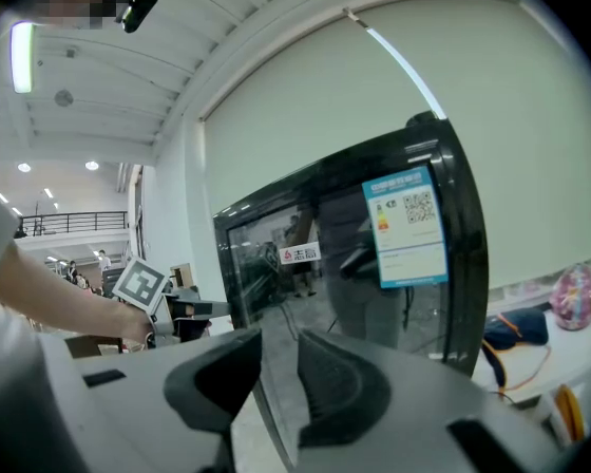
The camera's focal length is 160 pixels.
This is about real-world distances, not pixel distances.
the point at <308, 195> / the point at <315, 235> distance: 49 millimeters
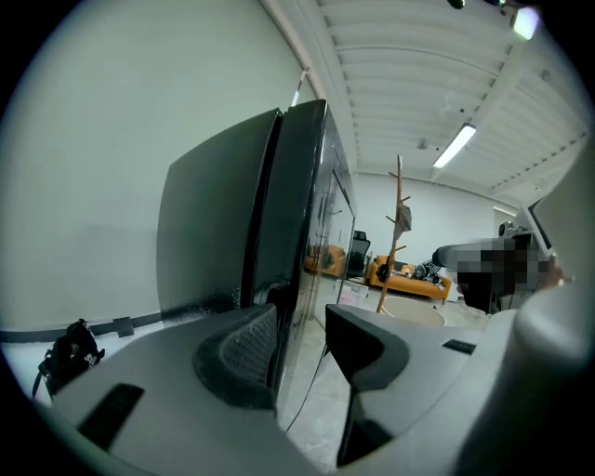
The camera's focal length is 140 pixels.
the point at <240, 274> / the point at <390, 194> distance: 3796 millimeters
